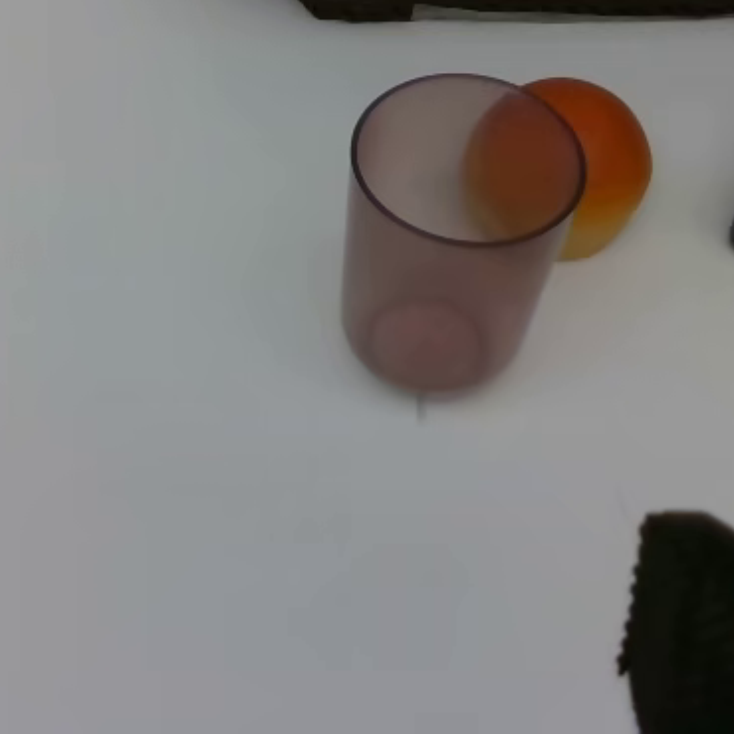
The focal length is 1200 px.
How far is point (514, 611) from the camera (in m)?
0.383
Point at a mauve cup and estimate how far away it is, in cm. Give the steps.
Position in the image: (469, 173)
Endpoints: (453, 391), (473, 77)
Span in pixels = √((473 - 453)² + (391 - 77)²) = 315 px
True span ≈ 10.6 cm
Distance = focal length × true span / span in pixels = 1200 × 10.6 / 315 = 40.4 cm
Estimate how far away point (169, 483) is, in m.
0.411
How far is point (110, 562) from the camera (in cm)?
39.5
